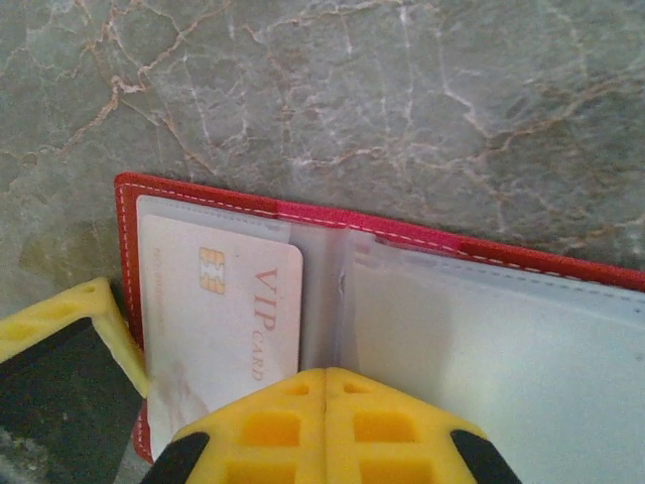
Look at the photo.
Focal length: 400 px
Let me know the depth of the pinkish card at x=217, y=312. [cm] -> 10.5 centimeters
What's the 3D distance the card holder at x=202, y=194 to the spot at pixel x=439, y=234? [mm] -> 63 millimeters
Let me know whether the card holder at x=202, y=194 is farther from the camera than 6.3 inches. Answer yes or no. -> No
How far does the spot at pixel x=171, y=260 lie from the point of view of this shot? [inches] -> 4.3 inches
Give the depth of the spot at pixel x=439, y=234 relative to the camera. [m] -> 0.080 meters
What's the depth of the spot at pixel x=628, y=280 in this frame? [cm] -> 6.7 centimeters
